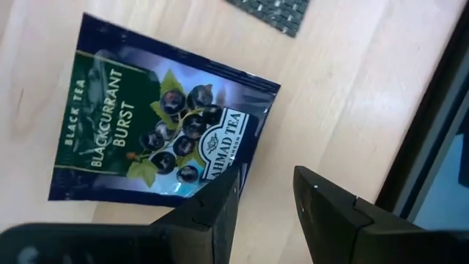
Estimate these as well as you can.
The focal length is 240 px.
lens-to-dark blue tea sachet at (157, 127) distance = 94 millimeters
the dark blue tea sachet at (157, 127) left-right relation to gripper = left
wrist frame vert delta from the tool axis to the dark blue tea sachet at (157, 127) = up by 26 millimeters
